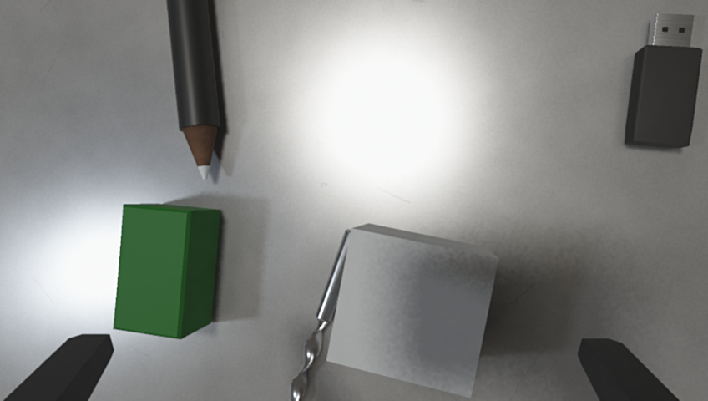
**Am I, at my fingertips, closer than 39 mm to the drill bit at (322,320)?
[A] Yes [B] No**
[B]

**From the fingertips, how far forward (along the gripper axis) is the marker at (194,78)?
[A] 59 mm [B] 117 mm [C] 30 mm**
[B]

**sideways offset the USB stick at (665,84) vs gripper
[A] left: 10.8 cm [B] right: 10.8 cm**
[B]

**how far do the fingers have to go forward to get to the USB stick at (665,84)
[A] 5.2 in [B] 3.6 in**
[B]

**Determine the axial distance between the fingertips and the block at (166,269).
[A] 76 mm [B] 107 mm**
[A]

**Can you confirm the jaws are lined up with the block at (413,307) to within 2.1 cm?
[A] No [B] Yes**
[A]

